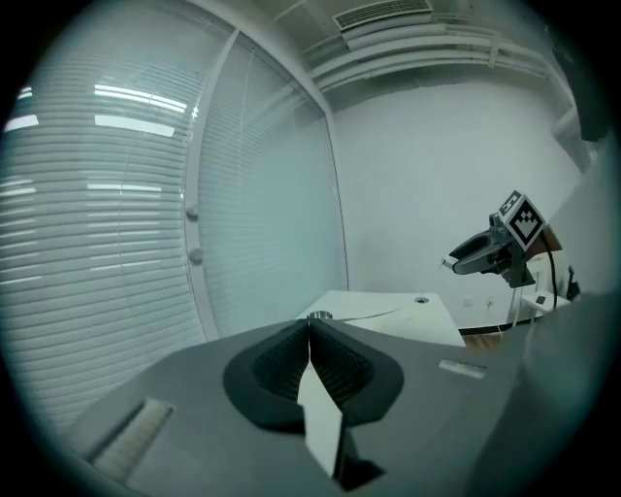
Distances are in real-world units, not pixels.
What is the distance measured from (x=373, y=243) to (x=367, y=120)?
131.9 cm

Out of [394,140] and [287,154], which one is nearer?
[287,154]

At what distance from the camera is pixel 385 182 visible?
1175 millimetres

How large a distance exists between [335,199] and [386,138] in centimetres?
86.8

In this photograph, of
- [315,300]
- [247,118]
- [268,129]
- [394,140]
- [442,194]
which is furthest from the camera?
[394,140]

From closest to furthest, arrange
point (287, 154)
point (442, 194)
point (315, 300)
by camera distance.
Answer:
1. point (287, 154)
2. point (315, 300)
3. point (442, 194)

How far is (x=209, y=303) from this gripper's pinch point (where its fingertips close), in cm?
34.9

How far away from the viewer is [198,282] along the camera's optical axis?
11.83 inches

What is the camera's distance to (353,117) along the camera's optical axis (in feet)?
4.218

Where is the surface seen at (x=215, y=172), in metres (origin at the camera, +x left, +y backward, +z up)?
(0.288, -0.370, 0.228)

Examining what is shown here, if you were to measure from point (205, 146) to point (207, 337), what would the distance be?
54.5cm

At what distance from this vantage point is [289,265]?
2.077 feet

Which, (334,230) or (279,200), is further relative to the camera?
(334,230)

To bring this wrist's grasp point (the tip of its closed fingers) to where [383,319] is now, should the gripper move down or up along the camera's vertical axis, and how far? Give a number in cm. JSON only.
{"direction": "down", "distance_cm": 21.7}

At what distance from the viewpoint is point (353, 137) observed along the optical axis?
1297 mm

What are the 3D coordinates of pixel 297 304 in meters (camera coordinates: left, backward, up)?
(0.063, -0.653, -0.267)

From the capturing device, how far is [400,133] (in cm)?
107.3

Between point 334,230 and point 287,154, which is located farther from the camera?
point 334,230

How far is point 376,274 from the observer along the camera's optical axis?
1.231 metres

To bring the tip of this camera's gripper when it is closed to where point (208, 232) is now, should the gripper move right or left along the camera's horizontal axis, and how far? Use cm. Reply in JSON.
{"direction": "left", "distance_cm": 29.2}

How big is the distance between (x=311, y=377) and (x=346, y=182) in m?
1.468

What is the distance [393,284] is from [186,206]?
4.676 ft

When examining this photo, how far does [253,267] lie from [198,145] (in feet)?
1.359

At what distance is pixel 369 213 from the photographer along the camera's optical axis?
4.115ft

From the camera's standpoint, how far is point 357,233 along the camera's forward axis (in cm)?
130.4

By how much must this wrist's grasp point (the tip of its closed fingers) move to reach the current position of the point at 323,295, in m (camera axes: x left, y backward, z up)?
(-0.065, -0.697, -0.223)

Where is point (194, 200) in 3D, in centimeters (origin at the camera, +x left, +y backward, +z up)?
(29.1, -30.0, 11.7)
